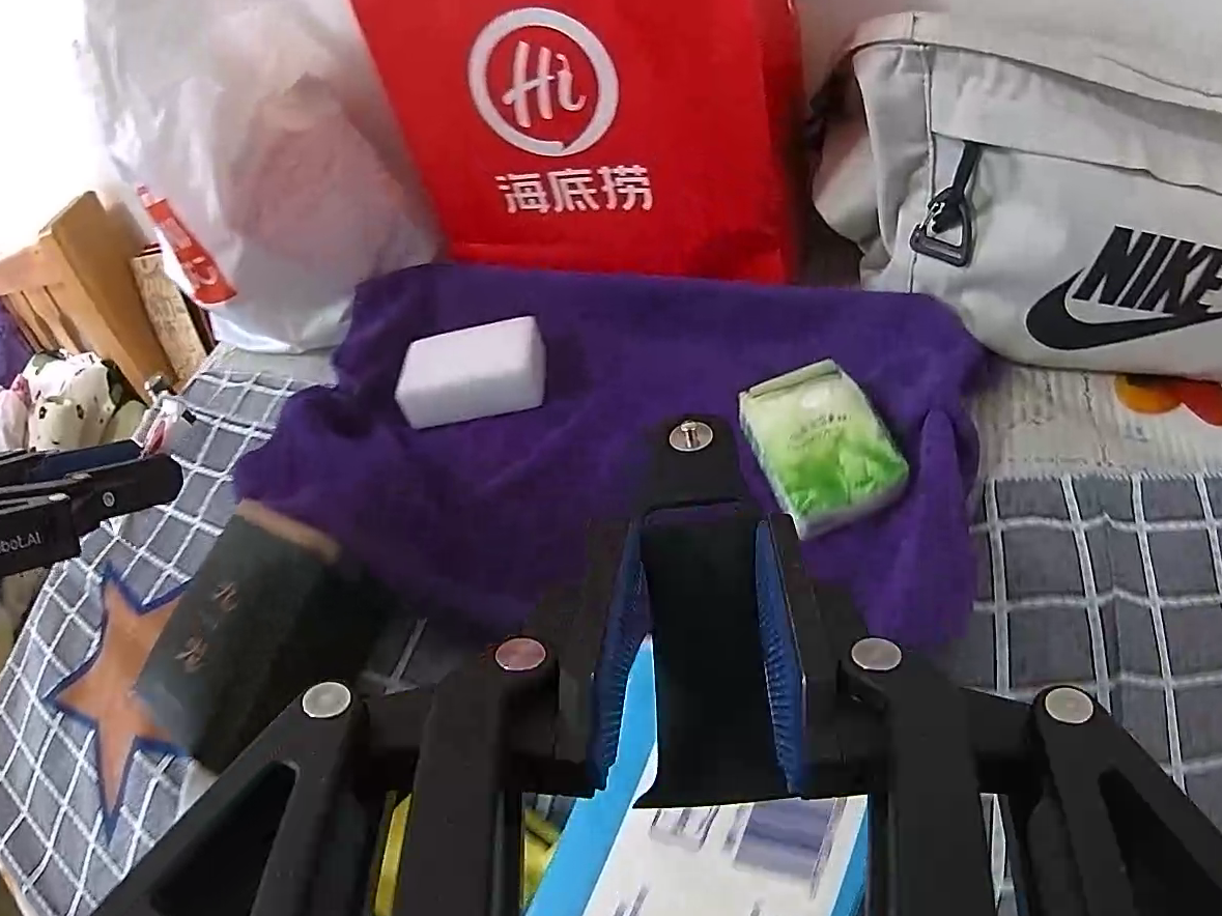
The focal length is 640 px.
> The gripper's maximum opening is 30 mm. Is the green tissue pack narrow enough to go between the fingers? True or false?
false
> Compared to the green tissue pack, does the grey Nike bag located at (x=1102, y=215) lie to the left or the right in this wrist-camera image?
right
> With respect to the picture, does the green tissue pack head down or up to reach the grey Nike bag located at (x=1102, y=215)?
up
